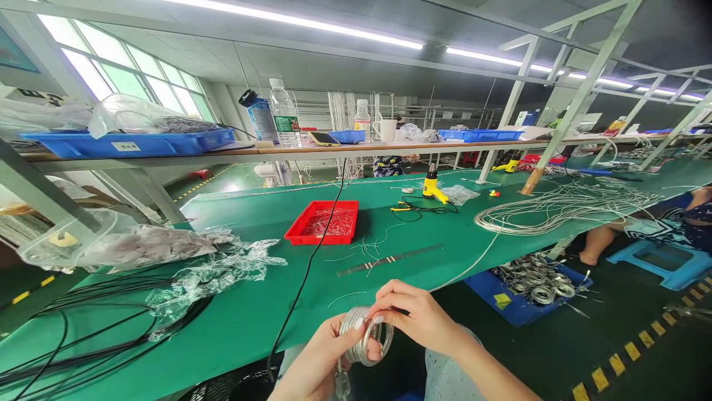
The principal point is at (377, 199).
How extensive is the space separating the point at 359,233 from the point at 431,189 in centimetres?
61.6

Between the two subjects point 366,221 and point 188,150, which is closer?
point 188,150

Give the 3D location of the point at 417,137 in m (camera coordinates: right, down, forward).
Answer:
(0.179, -0.363, 0.793)

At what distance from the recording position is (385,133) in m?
0.861

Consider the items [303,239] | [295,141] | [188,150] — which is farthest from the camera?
[303,239]

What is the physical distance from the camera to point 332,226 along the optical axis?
0.808 metres

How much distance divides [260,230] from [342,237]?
2.359 feet

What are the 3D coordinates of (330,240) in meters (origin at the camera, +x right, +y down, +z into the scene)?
(-0.178, 0.209, 0.677)

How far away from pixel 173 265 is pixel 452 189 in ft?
4.675

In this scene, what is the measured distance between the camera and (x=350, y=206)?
0.938 meters

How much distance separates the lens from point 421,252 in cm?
64.5

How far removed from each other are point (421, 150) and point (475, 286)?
1437mm

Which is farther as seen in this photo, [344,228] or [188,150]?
[344,228]

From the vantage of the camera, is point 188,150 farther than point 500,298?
No

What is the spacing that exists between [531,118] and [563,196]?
11.831ft

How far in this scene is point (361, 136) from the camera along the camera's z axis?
0.676 meters

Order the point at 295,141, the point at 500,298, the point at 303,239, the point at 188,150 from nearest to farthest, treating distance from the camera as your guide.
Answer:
the point at 188,150, the point at 295,141, the point at 303,239, the point at 500,298

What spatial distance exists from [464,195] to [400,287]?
1089 mm

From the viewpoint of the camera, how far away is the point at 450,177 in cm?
153.8

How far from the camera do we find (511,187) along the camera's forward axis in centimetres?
137.2

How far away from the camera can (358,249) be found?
65.9 centimetres

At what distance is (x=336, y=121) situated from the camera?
230.3 cm

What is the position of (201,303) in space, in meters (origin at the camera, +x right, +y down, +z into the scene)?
(-0.446, 0.349, 0.451)
